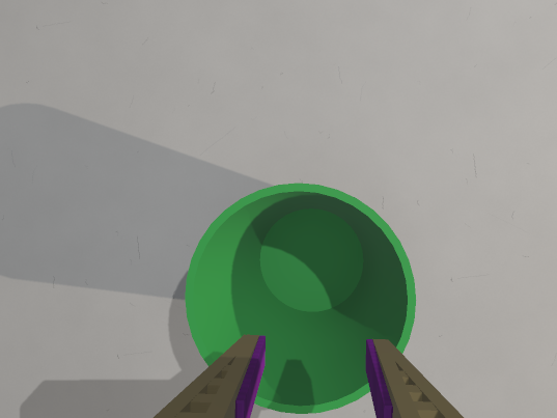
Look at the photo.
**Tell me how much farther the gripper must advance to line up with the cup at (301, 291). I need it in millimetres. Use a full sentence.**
Projected onto the approach axis, the distance from the fingertips to the cup at (301, 291) comes to 121 millimetres.

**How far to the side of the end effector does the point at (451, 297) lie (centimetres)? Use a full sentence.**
To line the gripper up with the point at (451, 297), it needs to move 6.9 centimetres right.

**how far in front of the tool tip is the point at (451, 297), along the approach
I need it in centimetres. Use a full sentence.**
The approach-axis offset between the TCP and the point at (451, 297) is 12.2 centimetres.

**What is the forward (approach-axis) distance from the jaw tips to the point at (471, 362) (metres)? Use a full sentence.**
Depth-wise, along the approach, the point at (471, 362) lies in front of the fingers by 0.122 metres.

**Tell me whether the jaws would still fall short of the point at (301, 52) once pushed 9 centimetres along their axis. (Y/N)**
Y

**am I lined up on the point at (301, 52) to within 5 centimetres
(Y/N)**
N

